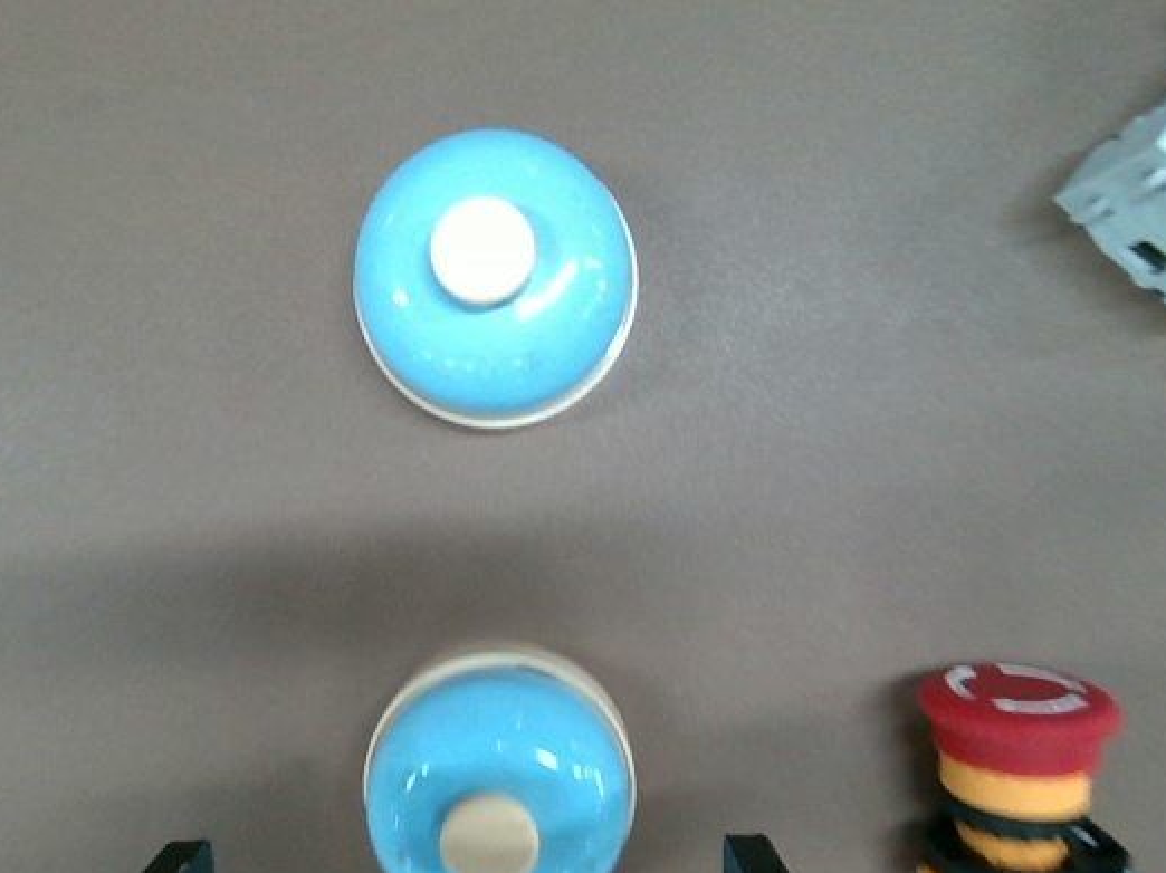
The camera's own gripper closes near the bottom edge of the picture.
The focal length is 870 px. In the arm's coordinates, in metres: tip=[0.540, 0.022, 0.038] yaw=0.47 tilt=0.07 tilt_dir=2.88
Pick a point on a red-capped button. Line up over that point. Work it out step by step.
Red-capped button: at (1004, 715)
Where the gripper would land: (474, 831)
Gap right in the image ≈ 0.110 m
Gap up in the image ≈ 0.022 m
Image right, in the arm's axes = (cos(yaw), sin(yaw)) = (cos(0.47), sin(0.47)) = (0.892, 0.453)
Image up, in the arm's axes = (-sin(yaw), cos(yaw)) = (-0.453, 0.892)
Move = gap right · image right + gap up · image up = 0.110 · (0.892, 0.453) + 0.022 · (-0.453, 0.892) = (0.088, 0.069) m
Target = tip + move = (0.540, 0.022) + (0.088, 0.069) = (0.628, 0.091) m
Distance to move = √(0.088² + 0.069²) = 0.112 m
Lined up before moving (within 0.02 m)? 0.112 ≥ 0.02, so no
